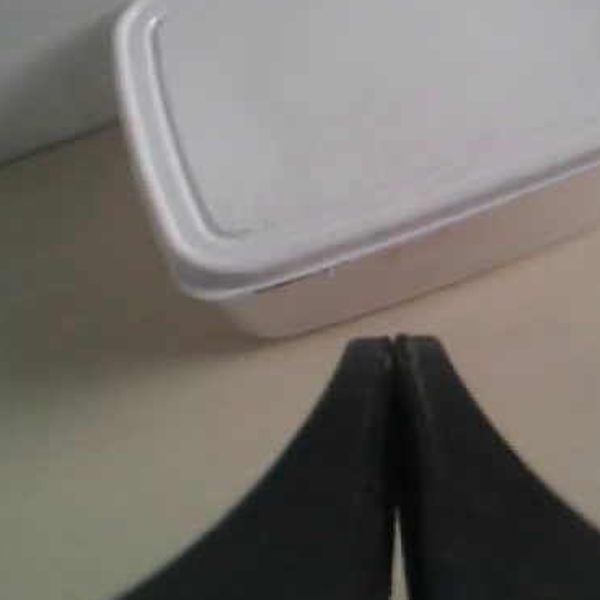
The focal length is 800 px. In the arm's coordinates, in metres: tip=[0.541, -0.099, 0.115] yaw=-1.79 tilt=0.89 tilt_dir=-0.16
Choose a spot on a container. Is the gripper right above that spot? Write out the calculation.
Container: at (421, 72)
Going straight down, the gripper lands at: (419, 526)
Error right in the image ≈ 0.004 m
Error up in the image ≈ 0.126 m
Image right, in the arm's axes = (cos(yaw), sin(yaw)) = (cos(-1.79), sin(-1.79)) = (-0.217, -0.976)
Image up, in the arm's axes = (-sin(yaw), cos(yaw)) = (0.976, -0.217)
Move = error right × image right + error up × image up = 0.004 × (-0.217, -0.976) + 0.126 × (0.976, -0.217) = (0.122, -0.031) m
New position = tip + move = (0.541, -0.099) + (0.122, -0.031) = (0.663, -0.130) m
Distance to move = √(0.122² + (-0.031)²) = 0.126 m
Lined up (within 0.02 m)? 0.126 ≥ 0.02, so no
